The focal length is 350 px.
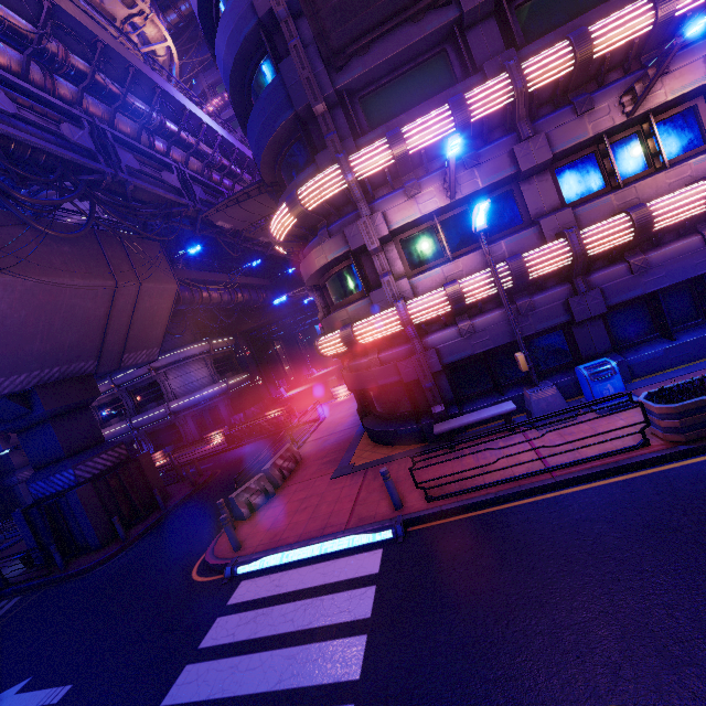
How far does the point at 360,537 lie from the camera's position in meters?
8.34

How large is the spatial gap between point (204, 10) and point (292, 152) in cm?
657

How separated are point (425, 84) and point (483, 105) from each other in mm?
2676

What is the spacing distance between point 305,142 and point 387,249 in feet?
14.6

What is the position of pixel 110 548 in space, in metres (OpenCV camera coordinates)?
(-9.85, 7.96, 14.36)

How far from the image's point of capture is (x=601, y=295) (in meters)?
10.3

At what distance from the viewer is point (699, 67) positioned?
9180 mm

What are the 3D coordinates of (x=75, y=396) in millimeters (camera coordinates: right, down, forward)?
(-13017, 2044, 16562)

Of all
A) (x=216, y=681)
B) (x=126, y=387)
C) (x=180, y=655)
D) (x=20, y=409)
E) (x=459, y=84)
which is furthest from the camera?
(x=126, y=387)

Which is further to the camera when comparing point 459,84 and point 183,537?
point 183,537

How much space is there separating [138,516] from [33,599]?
426 centimetres

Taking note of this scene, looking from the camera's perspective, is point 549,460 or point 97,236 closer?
point 549,460

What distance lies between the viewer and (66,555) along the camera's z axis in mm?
15227

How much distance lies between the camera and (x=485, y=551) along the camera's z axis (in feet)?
21.6

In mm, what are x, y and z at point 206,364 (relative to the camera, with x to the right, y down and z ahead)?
(-15217, 1206, 36750)

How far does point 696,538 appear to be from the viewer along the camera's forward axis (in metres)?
5.21

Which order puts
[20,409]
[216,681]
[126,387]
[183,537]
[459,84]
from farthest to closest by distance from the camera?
[126,387]
[20,409]
[183,537]
[459,84]
[216,681]

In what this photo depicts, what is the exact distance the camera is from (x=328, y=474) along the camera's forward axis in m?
12.9

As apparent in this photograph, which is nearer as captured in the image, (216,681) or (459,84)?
(216,681)

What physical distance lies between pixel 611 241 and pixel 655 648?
906 centimetres

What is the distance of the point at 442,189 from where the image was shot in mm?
10859

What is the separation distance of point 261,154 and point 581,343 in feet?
42.0

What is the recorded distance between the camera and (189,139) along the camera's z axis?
61.9 ft
